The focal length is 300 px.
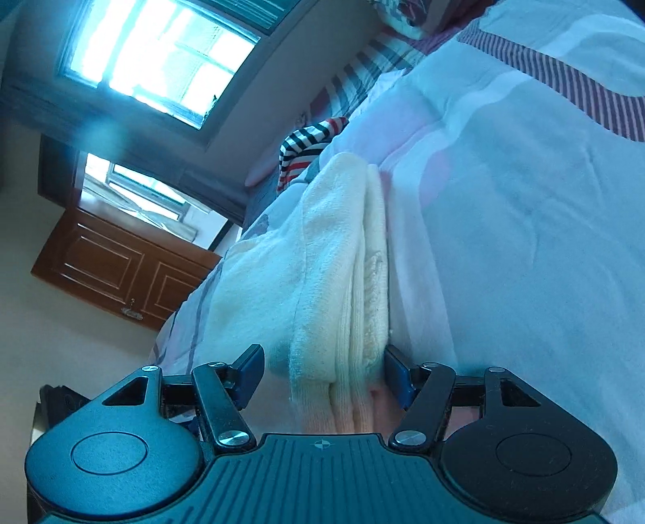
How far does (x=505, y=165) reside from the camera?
130 millimetres

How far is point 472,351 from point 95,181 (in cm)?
479.7

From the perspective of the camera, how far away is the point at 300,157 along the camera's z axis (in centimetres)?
78.9

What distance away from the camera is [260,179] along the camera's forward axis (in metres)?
1.644

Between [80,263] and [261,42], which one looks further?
[80,263]

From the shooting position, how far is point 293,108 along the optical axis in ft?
5.285

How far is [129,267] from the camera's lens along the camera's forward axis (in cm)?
223.4

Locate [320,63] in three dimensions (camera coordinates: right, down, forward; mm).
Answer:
(-4, -1217, 1391)

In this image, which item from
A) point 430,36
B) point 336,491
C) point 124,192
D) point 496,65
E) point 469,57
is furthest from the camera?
point 124,192

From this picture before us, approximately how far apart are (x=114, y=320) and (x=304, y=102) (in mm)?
2181

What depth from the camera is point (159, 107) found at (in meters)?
1.618

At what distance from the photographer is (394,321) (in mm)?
144

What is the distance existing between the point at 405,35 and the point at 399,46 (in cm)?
7.3

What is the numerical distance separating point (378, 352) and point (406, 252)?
65 mm

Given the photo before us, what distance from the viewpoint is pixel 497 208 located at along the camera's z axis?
5.00 inches

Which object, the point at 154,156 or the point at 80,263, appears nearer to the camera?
the point at 154,156

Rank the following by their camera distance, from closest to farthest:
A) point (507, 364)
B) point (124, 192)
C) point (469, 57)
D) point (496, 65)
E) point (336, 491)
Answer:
point (336, 491) → point (507, 364) → point (496, 65) → point (469, 57) → point (124, 192)

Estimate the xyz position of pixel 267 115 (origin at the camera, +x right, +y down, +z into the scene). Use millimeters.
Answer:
(-328, -1001, 1644)

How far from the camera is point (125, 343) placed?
81.06 inches

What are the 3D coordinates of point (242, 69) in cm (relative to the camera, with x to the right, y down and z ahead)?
(-46.9, -123.7, 143.5)

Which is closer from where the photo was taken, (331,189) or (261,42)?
(331,189)

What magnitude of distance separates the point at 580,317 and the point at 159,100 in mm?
2406

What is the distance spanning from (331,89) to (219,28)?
0.961 metres
